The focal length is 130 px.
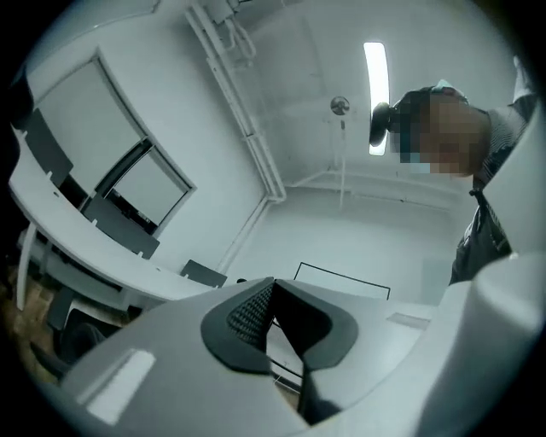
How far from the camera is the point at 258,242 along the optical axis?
8.149 feet

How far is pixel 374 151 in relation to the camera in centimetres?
120.6

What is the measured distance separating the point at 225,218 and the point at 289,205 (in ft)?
4.774

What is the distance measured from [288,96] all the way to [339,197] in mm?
2153

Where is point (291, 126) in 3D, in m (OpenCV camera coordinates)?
(0.346, -1.669, 2.096)

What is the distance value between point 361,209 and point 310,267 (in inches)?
62.14

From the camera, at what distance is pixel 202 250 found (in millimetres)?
1718

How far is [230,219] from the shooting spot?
6.848ft

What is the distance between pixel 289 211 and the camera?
2.756 metres

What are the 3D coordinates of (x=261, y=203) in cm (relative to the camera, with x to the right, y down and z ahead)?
(-23.0, -27.1, 263.4)

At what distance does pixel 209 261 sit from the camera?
1838 millimetres

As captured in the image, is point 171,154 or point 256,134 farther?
point 256,134

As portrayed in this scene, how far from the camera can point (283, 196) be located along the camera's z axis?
2.560m

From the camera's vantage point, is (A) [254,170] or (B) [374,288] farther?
(A) [254,170]

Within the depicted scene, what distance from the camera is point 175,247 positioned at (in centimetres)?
136.6

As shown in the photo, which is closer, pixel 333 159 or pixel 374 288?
pixel 374 288

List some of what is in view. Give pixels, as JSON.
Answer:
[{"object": "strip light", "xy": [375, 94]}]

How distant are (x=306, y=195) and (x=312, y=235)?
1062 mm
